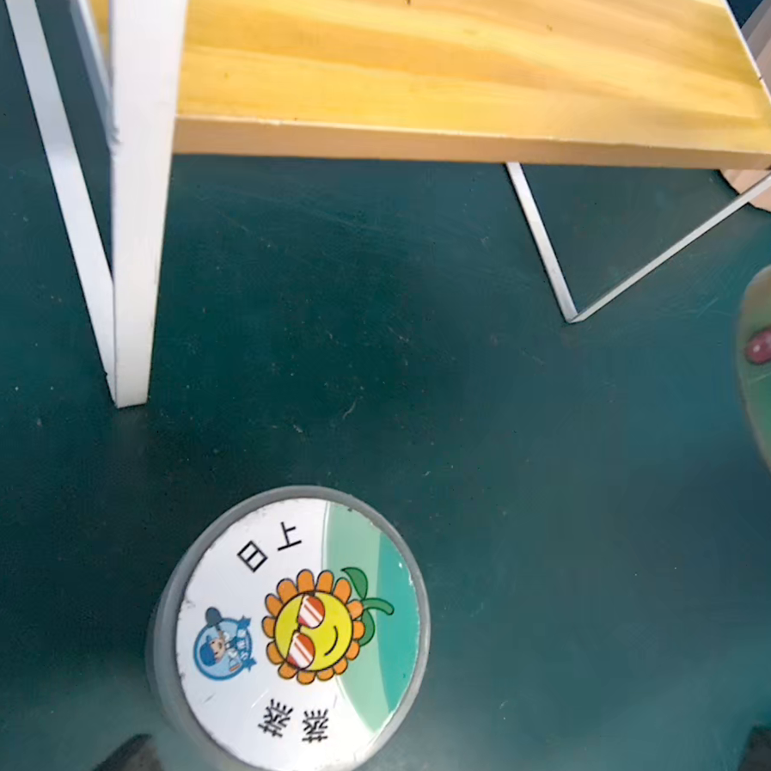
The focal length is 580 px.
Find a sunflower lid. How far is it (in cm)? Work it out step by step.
Pixel: (288, 653)
Endpoints: (193, 546), (397, 725)
Span in the image = √((397 − 193)² + (725 − 546)²) = 271 px
Actual span ≈ 7.9 cm
Distance = focal length × actual span ÷ span in the image = 580 × 7.9 ÷ 271 = 16.9 cm
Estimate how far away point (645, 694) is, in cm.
32.8
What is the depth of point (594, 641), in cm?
32.2
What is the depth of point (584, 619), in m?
0.323
